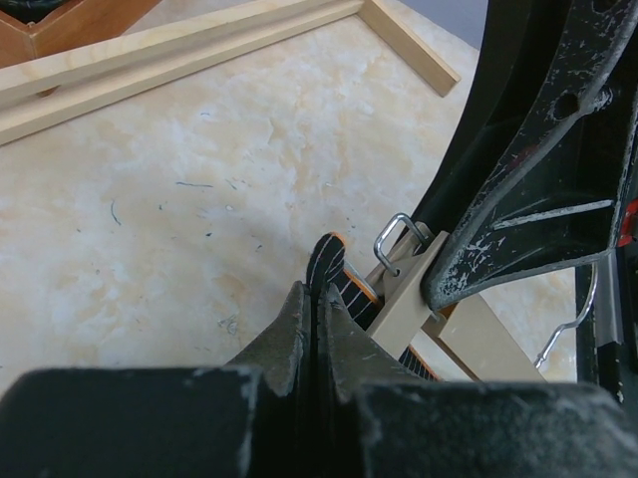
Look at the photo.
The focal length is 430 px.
* **distance the surface at (210, 193) to the surface at (472, 304):** 19.0 centimetres
* **estimated 3D distance, the surface at (253, 280) to the surface at (21, 27):** 20.0 centimetres
* **depth of the surface at (21, 27):** 24.3 centimetres
* **camera range to the surface at (65, 168):** 26.6 centimetres
